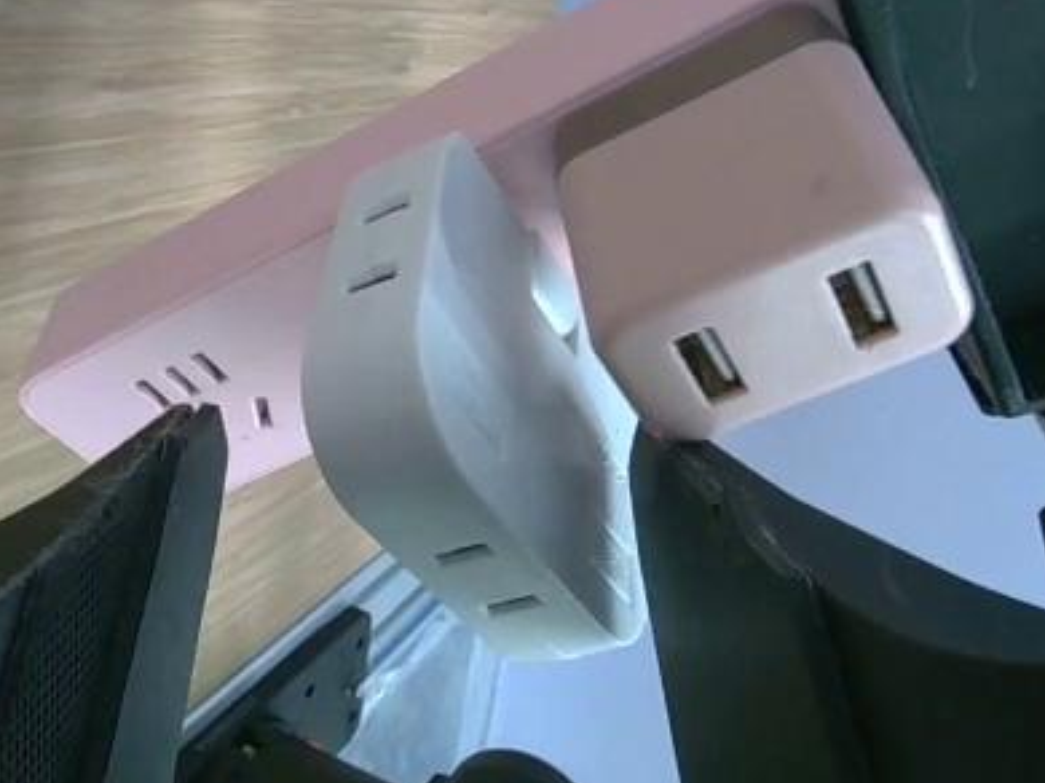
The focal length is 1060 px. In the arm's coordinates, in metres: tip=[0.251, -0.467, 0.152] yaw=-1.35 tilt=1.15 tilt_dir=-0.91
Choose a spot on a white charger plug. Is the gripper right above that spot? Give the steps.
White charger plug: at (472, 430)
Spot straight below the gripper: (423, 446)
Gap right in the picture ~ -0.021 m (measured in the arm's xy plane; from this camera angle, the point appears right of the landing spot)
Gap up in the picture ~ 0.020 m
Picture right, in the arm's axes = (cos(yaw), sin(yaw)) = (cos(-1.35), sin(-1.35)) = (0.219, -0.976)
Picture up, in the arm's axes = (-sin(yaw), cos(yaw)) = (0.976, 0.219)
Move = gap right * picture right + gap up * picture up = -0.021 * (0.219, -0.976) + 0.020 * (0.976, 0.219) = (0.015, 0.025) m
New position = tip + move = (0.251, -0.467) + (0.015, 0.025) = (0.266, -0.442) m
Length of the move = sqrt(0.015**2 + 0.025**2) = 0.029 m
Lined up (within 0.02 m)? 0.029 >= 0.02, so no
